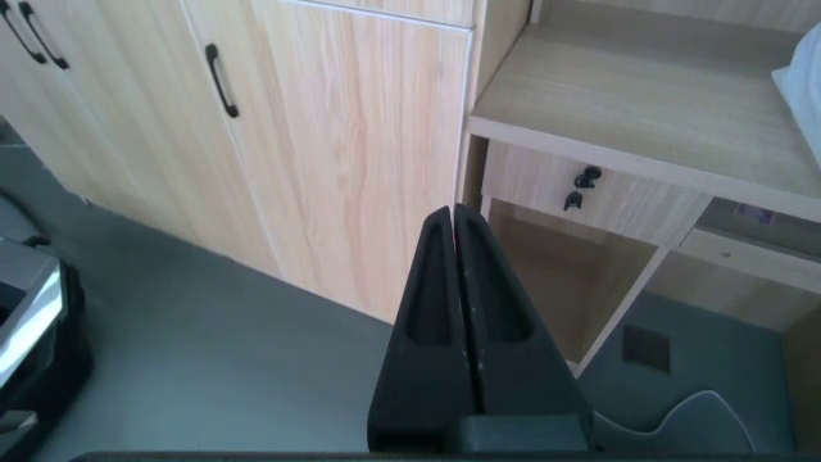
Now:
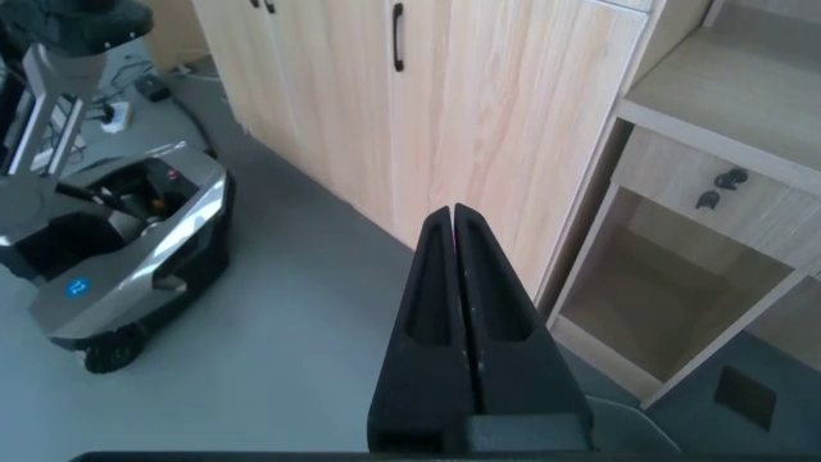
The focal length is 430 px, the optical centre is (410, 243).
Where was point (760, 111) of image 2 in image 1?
[597, 105]
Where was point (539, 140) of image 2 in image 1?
[401, 167]
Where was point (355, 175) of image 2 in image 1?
[224, 229]
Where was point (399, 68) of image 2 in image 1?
[233, 113]
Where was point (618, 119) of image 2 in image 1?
[472, 136]
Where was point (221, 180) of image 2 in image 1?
[55, 273]
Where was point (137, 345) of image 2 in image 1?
out of view
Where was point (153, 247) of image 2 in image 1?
out of view
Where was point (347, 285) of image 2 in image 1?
[244, 351]
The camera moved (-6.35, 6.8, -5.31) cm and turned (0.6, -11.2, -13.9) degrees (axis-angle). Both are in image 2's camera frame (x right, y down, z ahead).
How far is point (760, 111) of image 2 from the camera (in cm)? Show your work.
In image 1: (597, 105)
Lens distortion: small
With the camera's turn undone = (597, 105) rotated by (-0.6, 11.2, 13.9) degrees = (739, 159)
Parallax in y = 159 - 111 = 48 px
Pixels from centre = 159 - 243 = -84 px
Depth = (focal length * move down - pixels from centre * move ahead) / parallax = (430 * 6.8 - (-84) * (-5.31)) / 48 = (2924 - 446.04) / 48 = 2477.96 / 48 = 51.6 cm
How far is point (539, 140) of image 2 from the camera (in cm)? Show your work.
In image 1: (401, 167)
Lens distortion: small
With the camera's turn undone = (401, 167) rotated by (-0.6, 11.2, 13.9) degrees = (503, 181)
Parallax in y = 181 - 140 = 41 px
Pixels from centre = 181 - 243 = -62 px
Depth = (focal length * move down - pixels from centre * move ahead) / parallax = (430 * 6.8 - (-62) * (-5.31)) / 41 = (2924 - 329.22) / 41 = 2594.78 / 41 = 63.3 cm
